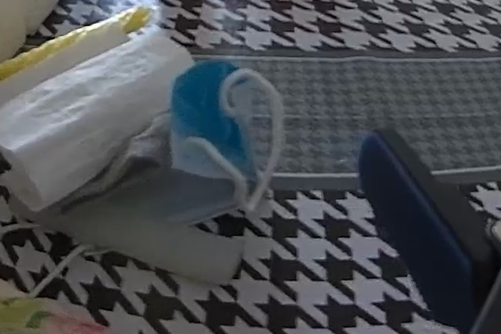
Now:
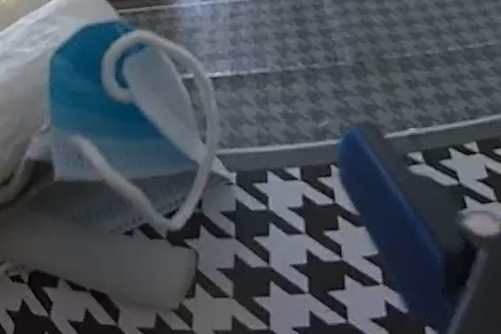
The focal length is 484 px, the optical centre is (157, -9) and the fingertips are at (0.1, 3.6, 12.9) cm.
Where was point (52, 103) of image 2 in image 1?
[173, 115]
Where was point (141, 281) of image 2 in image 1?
[199, 264]
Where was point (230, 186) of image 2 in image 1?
[268, 200]
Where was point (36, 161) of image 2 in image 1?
[139, 159]
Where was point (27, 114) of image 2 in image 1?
[122, 125]
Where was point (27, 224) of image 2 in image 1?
[107, 213]
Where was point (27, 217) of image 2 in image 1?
[108, 208]
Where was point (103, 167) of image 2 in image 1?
[224, 166]
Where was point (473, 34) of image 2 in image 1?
[463, 106]
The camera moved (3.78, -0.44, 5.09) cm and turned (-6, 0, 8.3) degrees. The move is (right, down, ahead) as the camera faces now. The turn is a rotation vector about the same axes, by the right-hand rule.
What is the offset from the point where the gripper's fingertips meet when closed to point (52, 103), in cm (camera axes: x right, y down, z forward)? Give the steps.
Same point in image 1: (173, 115)
Lens distortion: small
With the camera's turn undone = (173, 115) rotated by (6, 0, -8.3) degrees = (186, 59)
Shift in x = 186 - 52 = 134 px
Pixels from centre = 186 - 157 = 29 px
Depth = (focal length * move right - pixels from centre * move ahead) / shift = (484 * 3.78 - 29 * 5.09) / 134 = (1829.52 - 147.61) / 134 = 1681.91 / 134 = 12.6 cm
Right of the camera = (x - centre x) * depth / focal length = (52 - 157) * 12.6 / 484 = -2.7 cm
Down from the camera = (y - centre y) * depth / focal length = (103 - (-9)) * 12.6 / 484 = 2.9 cm
From the fingertips = (right, down, depth) - fingertips = (-2.7, 2.9, 12.6) - (0.1, 3.6, 12.9) = (-2.8, -0.7, -0.3) cm
If I closed now, would that point be between the fingertips? maybe
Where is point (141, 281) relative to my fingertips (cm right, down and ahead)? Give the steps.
Same point in image 1: (199, 264)
Lens distortion: too large to triangulate
Depth by eye ~ 13.6 cm
Right of the camera ~ -0.5 cm
Down from the camera ~ 9.4 cm
From the fingertips = (right, down, depth) - fingertips = (-0.5, 9.4, 13.6) - (0.1, 3.6, 12.9) = (-0.6, 5.8, 0.7) cm
If I closed now, would that point be between the fingertips? no
